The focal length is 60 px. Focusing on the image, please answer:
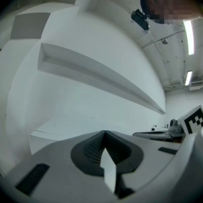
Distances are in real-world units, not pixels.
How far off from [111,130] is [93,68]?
662mm

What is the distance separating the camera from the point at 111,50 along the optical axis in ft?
1.654

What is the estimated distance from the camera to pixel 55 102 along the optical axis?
39.7 cm

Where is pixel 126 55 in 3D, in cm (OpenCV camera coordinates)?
(32.8, -62.5, 64.2)

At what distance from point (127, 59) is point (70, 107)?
82.5 cm

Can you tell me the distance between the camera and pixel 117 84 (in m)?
0.740

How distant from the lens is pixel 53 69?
0.396 m

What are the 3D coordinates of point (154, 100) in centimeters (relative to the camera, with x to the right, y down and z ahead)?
(118.7, -1.3, 106.1)

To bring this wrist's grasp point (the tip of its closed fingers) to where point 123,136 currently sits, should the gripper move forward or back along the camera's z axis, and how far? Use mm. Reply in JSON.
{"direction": "back", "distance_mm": 30}

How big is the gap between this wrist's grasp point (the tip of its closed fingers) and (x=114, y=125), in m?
0.597

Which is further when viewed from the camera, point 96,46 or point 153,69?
point 153,69

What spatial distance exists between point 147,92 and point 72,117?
1.167 metres

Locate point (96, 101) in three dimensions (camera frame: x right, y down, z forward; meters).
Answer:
(-0.044, -0.002, 0.574)

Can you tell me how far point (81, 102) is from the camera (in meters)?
0.500

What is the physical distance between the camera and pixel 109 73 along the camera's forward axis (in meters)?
0.550

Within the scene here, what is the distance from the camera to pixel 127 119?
30.42 inches

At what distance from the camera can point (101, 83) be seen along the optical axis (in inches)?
24.48

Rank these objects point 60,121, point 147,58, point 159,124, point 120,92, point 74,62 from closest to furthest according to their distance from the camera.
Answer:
point 60,121, point 74,62, point 120,92, point 147,58, point 159,124

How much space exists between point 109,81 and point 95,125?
506 millimetres

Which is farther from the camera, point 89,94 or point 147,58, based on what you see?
point 147,58

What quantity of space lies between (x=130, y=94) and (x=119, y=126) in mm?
537

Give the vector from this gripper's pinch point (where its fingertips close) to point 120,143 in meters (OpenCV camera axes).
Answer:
(0.008, 0.002, -0.042)

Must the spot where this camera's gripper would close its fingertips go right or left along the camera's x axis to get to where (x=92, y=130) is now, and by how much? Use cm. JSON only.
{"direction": "left", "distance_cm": 10.0}

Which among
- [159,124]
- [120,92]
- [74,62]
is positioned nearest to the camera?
[74,62]

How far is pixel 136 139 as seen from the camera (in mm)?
68

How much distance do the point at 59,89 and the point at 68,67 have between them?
8.41 inches
